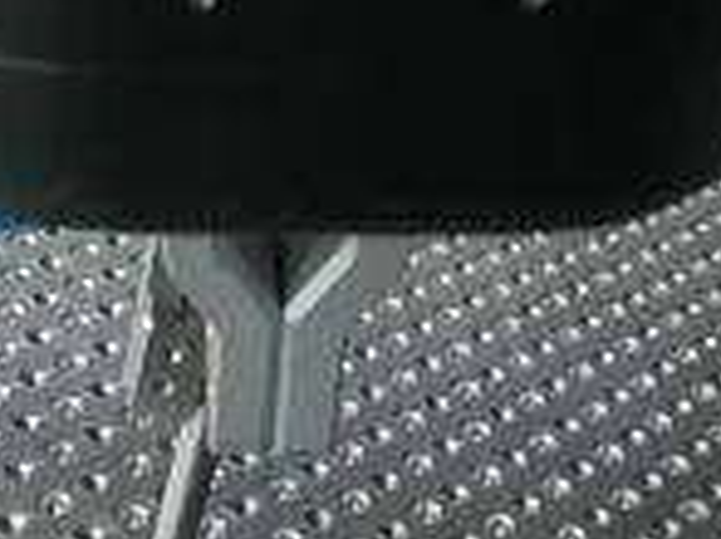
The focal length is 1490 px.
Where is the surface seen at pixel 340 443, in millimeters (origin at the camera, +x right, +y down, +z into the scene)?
(-5, 49, 423)

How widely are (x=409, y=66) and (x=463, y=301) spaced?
0.421 m

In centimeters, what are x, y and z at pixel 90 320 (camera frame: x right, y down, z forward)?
(-8.0, 1.5, 43.8)

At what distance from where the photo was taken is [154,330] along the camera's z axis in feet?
0.771

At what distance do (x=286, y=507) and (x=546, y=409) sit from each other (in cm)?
10.5

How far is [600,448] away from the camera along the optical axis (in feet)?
1.495

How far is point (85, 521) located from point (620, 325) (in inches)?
8.62

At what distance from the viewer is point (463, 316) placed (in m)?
0.495

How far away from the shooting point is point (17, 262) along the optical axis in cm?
45.2

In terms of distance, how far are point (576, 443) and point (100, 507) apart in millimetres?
152

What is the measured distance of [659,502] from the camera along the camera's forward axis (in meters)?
0.438

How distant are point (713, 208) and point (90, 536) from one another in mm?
329

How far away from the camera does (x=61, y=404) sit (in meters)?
0.403

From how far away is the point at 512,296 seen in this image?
20.22 inches

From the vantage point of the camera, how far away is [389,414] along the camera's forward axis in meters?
0.438

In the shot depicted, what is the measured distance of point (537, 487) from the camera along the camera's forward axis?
429 millimetres

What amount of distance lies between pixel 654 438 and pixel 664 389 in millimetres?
29

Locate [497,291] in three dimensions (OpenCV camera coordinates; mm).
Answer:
(46, 8, 514)
